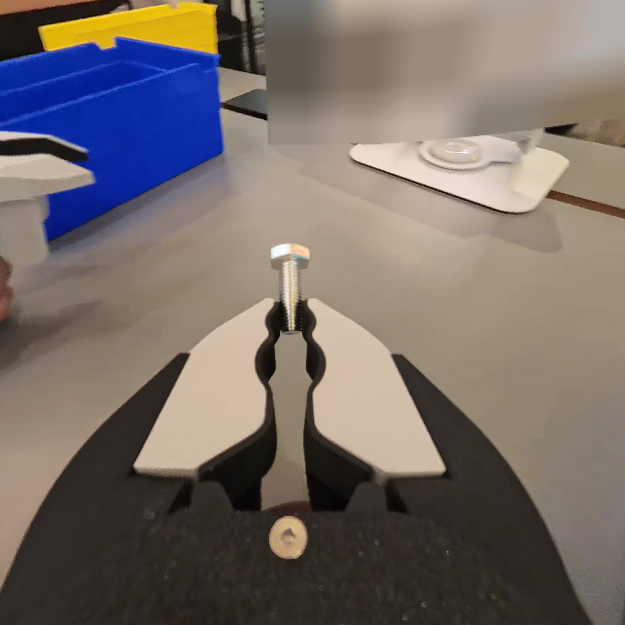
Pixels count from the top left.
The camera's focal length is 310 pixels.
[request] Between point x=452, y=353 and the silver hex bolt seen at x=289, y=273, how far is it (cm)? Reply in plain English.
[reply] From the silver hex bolt seen at x=289, y=273 to point x=452, y=353 it is 14.9 cm.
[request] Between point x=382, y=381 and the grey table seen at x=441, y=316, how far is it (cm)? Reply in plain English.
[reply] From the grey table seen at x=441, y=316 to point x=382, y=381 it is 17.8 cm.
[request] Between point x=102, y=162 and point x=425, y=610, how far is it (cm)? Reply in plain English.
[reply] From point x=425, y=610 to point x=102, y=162 it is 39.6 cm.
